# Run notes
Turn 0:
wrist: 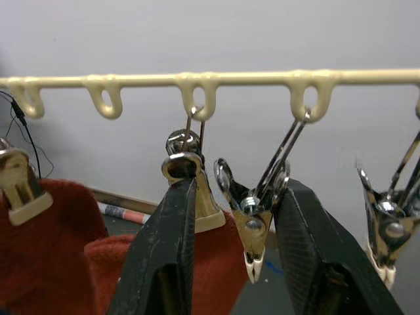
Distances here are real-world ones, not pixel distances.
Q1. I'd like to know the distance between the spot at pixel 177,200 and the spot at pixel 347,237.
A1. approximately 4.8cm

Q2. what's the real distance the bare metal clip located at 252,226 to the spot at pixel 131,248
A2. approximately 4.5cm

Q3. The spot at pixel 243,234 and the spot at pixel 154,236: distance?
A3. approximately 4.4cm

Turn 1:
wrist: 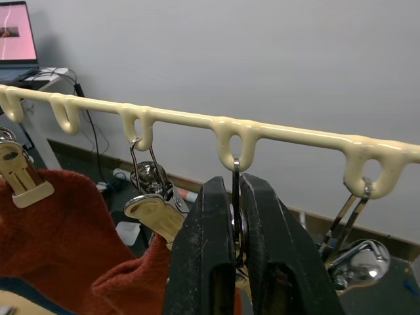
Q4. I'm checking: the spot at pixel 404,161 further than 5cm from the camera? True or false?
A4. true

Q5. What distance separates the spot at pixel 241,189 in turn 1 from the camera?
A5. approximately 9.1cm

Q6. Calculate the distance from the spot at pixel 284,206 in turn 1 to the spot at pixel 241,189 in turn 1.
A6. approximately 1.9cm

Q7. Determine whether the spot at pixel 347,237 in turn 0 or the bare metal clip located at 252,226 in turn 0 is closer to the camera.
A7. the spot at pixel 347,237 in turn 0

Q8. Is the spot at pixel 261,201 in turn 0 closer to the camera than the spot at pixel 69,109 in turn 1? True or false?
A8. true

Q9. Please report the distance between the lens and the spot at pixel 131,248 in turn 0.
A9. approximately 6.6cm

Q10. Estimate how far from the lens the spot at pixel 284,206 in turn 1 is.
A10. approximately 7.6cm

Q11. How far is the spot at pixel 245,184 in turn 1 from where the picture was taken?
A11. approximately 8.8cm

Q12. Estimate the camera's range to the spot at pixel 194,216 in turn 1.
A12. approximately 7.4cm

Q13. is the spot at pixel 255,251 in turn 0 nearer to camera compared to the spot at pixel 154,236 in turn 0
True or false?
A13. false

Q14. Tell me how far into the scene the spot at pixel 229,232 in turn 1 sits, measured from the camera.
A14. approximately 6.5cm

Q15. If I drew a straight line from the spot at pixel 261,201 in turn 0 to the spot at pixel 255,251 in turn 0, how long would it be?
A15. approximately 2.8cm

